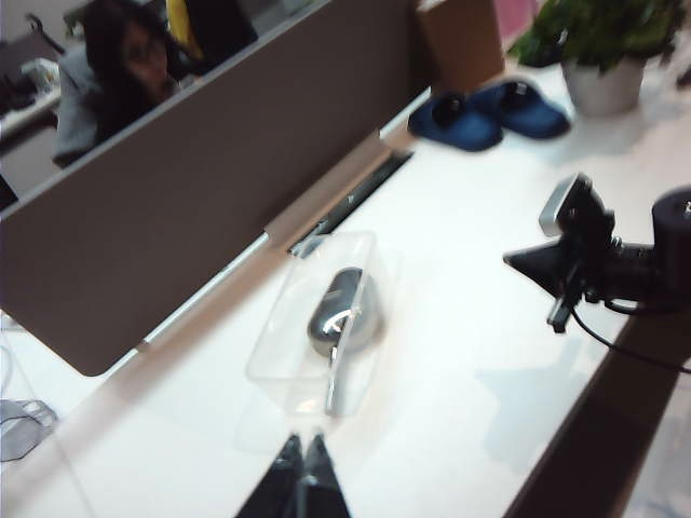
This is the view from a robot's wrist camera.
Out of the surface at (381, 169) and the mount near (578, 243), the one further from the camera is the surface at (381, 169).
In camera coordinates, the surface at (515, 455) has a depth of 567 millimeters.
Ranking the box near (274, 357) and the surface at (242, 219) by depth, the farther comes out as the surface at (242, 219).
